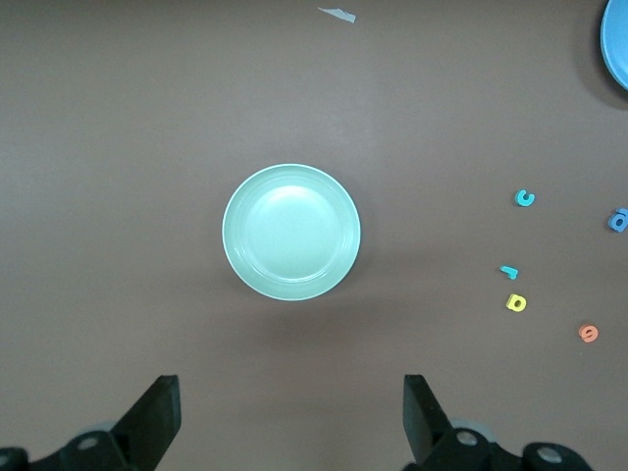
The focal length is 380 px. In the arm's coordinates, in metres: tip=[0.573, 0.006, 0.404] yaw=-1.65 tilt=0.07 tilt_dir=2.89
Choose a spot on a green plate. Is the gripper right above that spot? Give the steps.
Green plate: at (290, 223)
Where the gripper would land: (313, 238)
Error right in the picture ≈ -0.033 m
Error up in the picture ≈ 0.023 m
Picture right, in the arm's axes = (cos(yaw), sin(yaw)) = (cos(-1.65), sin(-1.65)) = (-0.079, -0.997)
Picture up, in the arm's axes = (-sin(yaw), cos(yaw)) = (0.997, -0.079)
Move = error right × picture right + error up × picture up = -0.033 × (-0.079, -0.997) + 0.023 × (0.997, -0.079) = (0.026, 0.031) m
Goal = tip + move = (0.573, 0.006) + (0.026, 0.031) = (0.599, 0.037) m
Length of the move = √(0.026² + 0.031²) = 0.040 m
Lined up (within 0.02 m)? 0.040 ≥ 0.02, so no
